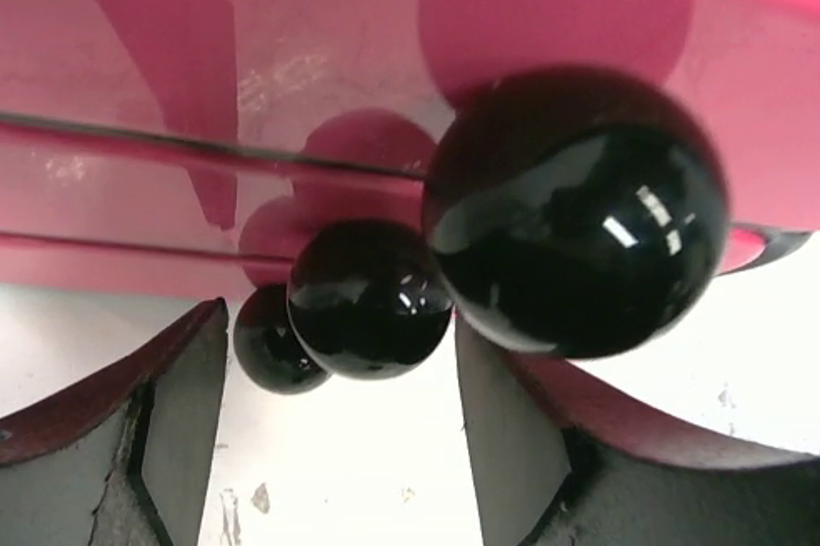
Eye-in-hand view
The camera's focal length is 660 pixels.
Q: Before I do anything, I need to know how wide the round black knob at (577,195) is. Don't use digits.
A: one inch
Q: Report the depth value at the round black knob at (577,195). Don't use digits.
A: two inches
